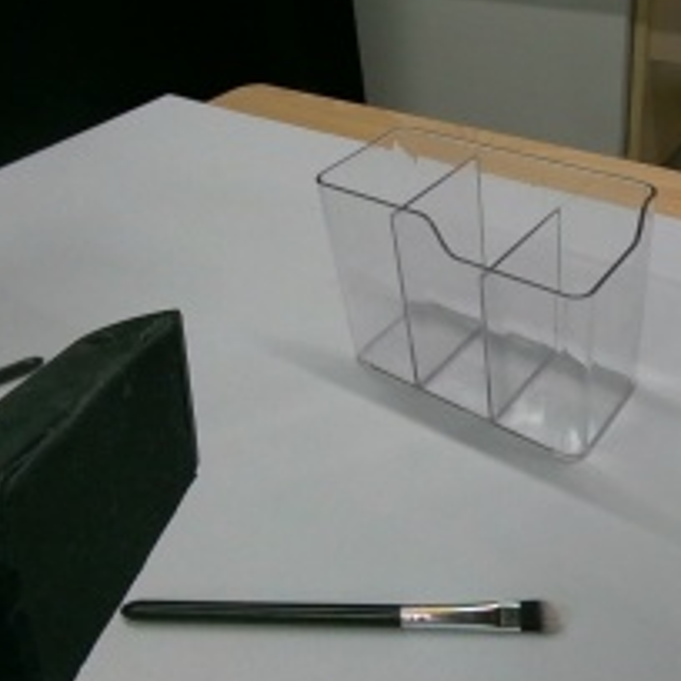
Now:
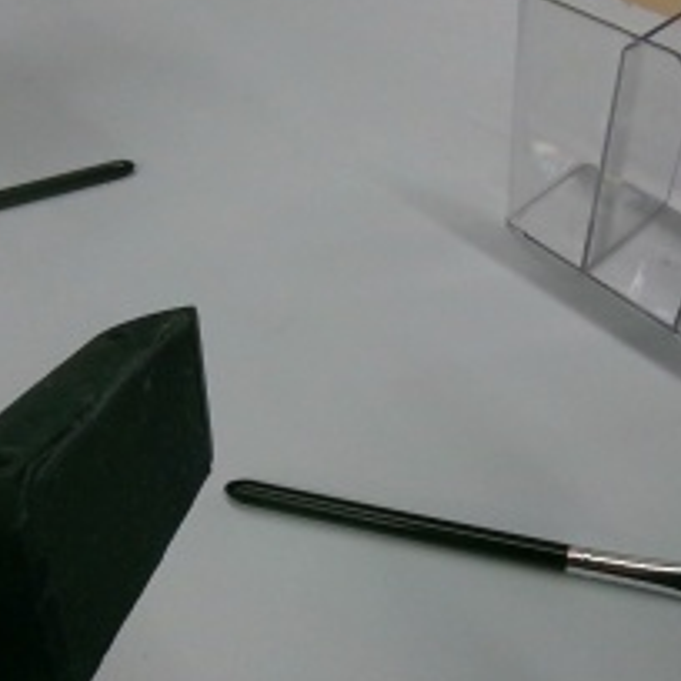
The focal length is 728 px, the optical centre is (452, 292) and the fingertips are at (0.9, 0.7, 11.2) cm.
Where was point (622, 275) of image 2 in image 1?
[450, 385]
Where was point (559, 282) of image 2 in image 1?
[398, 399]
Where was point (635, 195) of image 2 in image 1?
[464, 320]
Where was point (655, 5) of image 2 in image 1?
[417, 180]
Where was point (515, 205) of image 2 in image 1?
[360, 344]
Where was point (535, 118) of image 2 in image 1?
[354, 276]
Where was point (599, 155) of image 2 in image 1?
[401, 296]
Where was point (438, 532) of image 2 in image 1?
[297, 614]
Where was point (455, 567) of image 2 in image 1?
[310, 641]
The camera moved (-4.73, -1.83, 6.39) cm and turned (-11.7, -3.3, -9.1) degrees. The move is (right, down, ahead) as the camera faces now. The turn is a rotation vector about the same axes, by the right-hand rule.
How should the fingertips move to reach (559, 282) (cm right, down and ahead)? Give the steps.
Same point in image 1: (398, 399)
Lens distortion: small
With the camera's turn undone = (398, 399) rotated by (11.7, 3.3, 9.1) degrees = (436, 244)
Shift in x = 436 − 559 = -123 px
Pixels from centre = 436 − 452 = -16 px
Depth = (focal length × move right − pixels from centre × move ahead) ÷ shift = (728 × (-4.73) − (-16) × 6.39) ÷ (-123) = (-3443.44 − (-102.24)) ÷ (-123) = -3341.2 ÷ (-123) = 27.2 cm
Right of the camera = (x − centre x) × depth ÷ focal length = (559 − 452) × 27.2 ÷ 728 = 4.0 cm
Down from the camera = (y − centre y) × depth ÷ focal length = (282 − 292) × 27.2 ÷ 728 = -0.4 cm
From the fingertips = (right, down, depth) − fingertips = (4.0, -0.4, 27.2) − (0.9, 0.7, 11.2) = (3.1, -1.1, 16.0) cm
Is that point where the fingertips would close? no
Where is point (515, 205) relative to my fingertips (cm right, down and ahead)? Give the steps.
Same point in image 1: (360, 344)
Lens distortion: small
With the camera's turn undone = (360, 344) rotated by (11.7, 3.3, 9.1) degrees = (407, 183)
Shift in x = 407 − 515 = -108 px
Pixels from centre = 407 − 452 = -45 px
Depth = (focal length × move right − pixels from centre × move ahead) ÷ shift = (728 × (-4.73) − (-45) × 6.39) ÷ (-108) = (-3443.44 − (-287.55)) ÷ (-108) = -3155.89 ÷ (-108) = 29.2 cm
Right of the camera = (x − centre x) × depth ÷ focal length = (515 − 452) × 29.2 ÷ 728 = 2.5 cm
Down from the camera = (y − centre y) × depth ÷ focal length = (205 − 292) × 29.2 ÷ 728 = -3.5 cm
From the fingertips = (right, down, depth) − fingertips = (2.5, -3.5, 29.2) − (0.9, 0.7, 11.2) = (1.6, -4.2, 18.0) cm
Is that point where the fingertips would close? no
